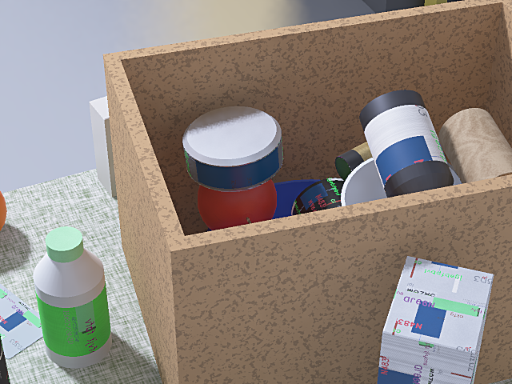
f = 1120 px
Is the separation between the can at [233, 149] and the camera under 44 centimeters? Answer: no
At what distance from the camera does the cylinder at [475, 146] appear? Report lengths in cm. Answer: 89.1
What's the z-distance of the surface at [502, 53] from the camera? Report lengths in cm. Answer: 103.8
